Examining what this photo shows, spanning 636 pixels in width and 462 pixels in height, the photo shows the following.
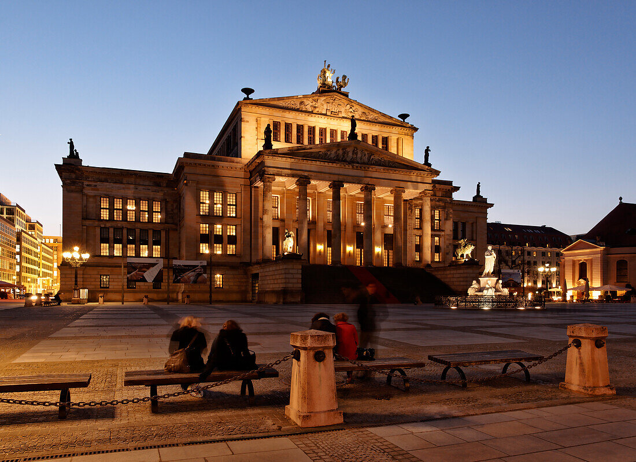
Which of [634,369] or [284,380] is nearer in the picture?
[284,380]

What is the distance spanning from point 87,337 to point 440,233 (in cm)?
6072

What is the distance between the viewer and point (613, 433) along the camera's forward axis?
7125 millimetres

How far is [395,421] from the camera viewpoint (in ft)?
25.7

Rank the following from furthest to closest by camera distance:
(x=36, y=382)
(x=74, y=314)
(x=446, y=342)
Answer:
(x=74, y=314) → (x=446, y=342) → (x=36, y=382)

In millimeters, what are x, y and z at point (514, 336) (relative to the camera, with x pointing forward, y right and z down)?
(18750, 7252, 3909)

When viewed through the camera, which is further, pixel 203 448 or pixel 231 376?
pixel 231 376

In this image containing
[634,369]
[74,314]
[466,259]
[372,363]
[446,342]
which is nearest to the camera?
[372,363]

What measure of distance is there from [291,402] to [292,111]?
58576mm

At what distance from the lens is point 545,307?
43.0 metres

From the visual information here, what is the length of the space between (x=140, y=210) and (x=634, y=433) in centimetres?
6400

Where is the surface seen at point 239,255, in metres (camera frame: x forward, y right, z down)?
(61.34, -9.47, 2.94)

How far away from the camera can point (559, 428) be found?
7.43 m

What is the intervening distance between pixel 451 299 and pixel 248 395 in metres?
33.4

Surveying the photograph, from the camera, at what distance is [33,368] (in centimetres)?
1180

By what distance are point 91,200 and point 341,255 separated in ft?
105

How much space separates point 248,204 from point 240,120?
10.3 meters

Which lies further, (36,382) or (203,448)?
(36,382)

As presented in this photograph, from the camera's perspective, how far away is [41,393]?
977cm

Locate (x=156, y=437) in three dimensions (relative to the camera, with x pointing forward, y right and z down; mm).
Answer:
(6984, -2224, 2841)

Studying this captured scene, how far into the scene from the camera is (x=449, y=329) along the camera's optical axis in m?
21.3

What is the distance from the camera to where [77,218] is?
61.5 m

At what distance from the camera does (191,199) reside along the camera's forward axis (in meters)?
58.8
